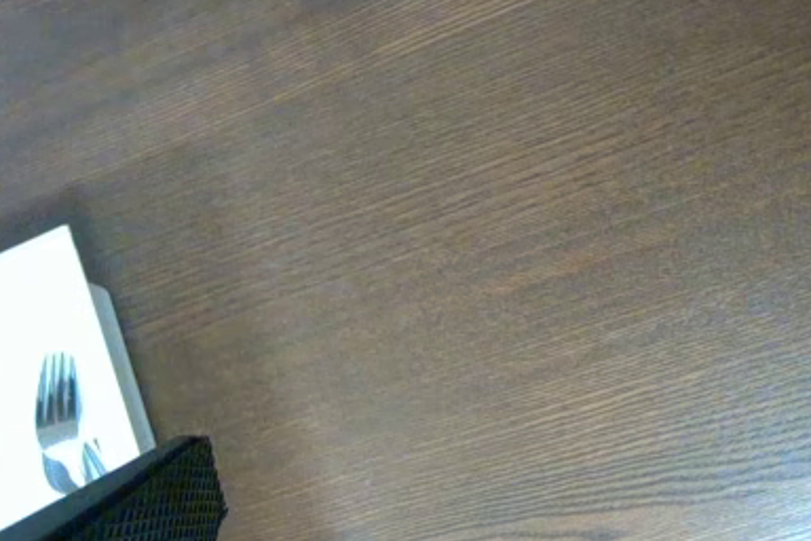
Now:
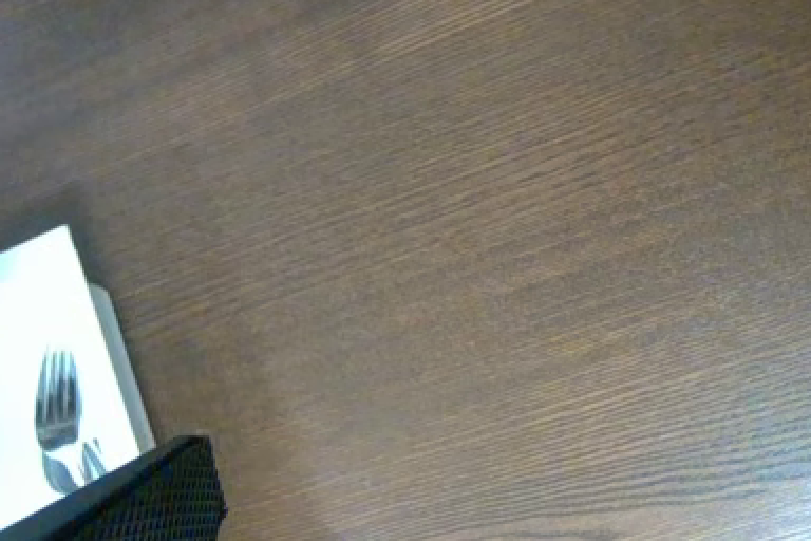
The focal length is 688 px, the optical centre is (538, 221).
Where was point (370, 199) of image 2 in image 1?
[371, 199]
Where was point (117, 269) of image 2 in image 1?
[117, 269]
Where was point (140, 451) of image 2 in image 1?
[140, 451]
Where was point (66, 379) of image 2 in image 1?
[66, 379]
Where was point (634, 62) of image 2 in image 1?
[635, 62]
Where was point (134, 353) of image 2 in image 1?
[134, 353]
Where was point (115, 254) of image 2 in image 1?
[115, 254]
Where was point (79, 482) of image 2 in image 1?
[79, 482]
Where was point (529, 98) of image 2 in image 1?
[529, 98]
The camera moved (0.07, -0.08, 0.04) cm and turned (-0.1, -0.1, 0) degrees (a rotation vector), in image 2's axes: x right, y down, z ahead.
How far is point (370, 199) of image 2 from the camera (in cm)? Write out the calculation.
In image 1: (371, 199)
Lens distortion: small
Without the rotation = (371, 199) rotated by (0.1, 0.1, 0) degrees = (372, 198)
Shift in x = 372 - 370 = 2 px, too small to triangulate
Estimated depth: about 36.9 cm
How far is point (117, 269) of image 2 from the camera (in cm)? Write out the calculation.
In image 1: (117, 269)
Lens distortion: small
Without the rotation = (117, 269) rotated by (0.1, 0.1, 0) degrees = (119, 268)
Shift in x = 119 - 117 = 2 px, too small to triangulate
Estimated depth: about 38.6 cm
